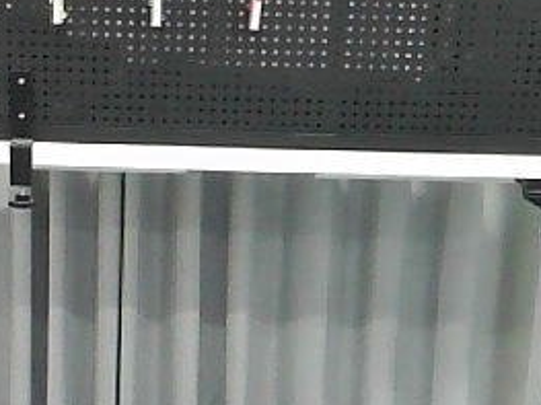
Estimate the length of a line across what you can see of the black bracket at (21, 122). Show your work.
True size ≈ 17.7 cm
Opposite edges: (21, 72), (21, 208)
Apparent size = 208 - 72 = 136 px
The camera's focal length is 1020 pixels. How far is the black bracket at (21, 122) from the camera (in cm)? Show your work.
Distance from the camera = focal length * true size / apparent size = 1020 * 17.7 / 136 = 132.8 cm
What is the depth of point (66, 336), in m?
2.14
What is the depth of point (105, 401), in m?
2.17
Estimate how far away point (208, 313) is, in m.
2.15
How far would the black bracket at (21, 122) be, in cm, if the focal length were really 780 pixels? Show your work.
Distance from the camera = focal length * true size / apparent size = 780 * 17.7 / 136 = 101.5 cm
